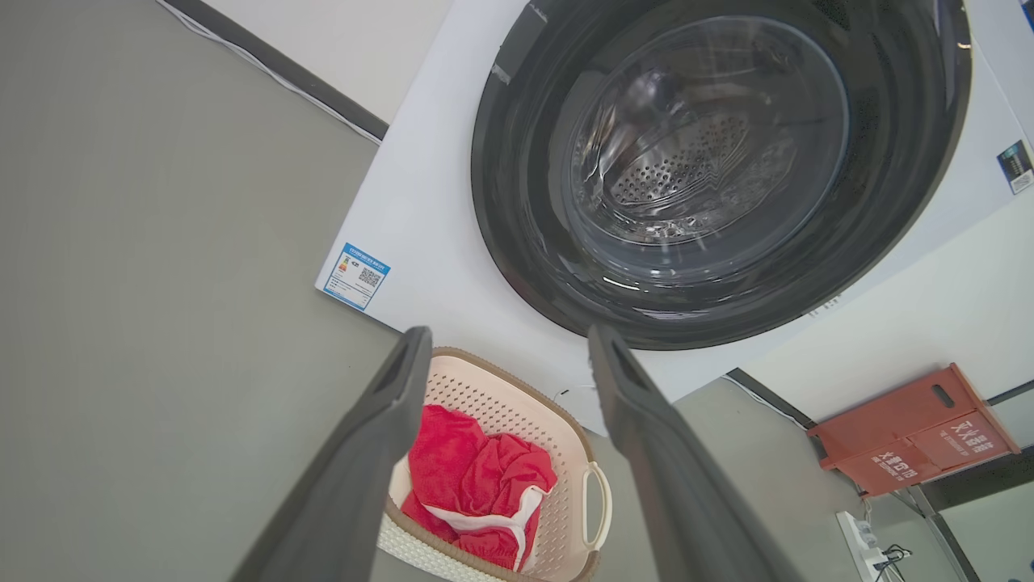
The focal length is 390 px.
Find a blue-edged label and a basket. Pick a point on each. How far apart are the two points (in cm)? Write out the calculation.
Blue-edged label: at (360, 272), depth ~ 57.4 cm
Basket: at (472, 386), depth ~ 56.9 cm
Gap across the image ~ 23.3 cm
Depth gap = 57.4 - 56.9 = 0.5 cm
Total distance = sqrt(gap across the image**2 + depth gap**2) = sqrt(23.3**2 + 0.5**2) = 23.3 cm
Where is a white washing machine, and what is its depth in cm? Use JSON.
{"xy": [666, 170], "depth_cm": 47.4}
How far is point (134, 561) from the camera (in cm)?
33.9
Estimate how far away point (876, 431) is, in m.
1.215
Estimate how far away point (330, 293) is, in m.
0.607
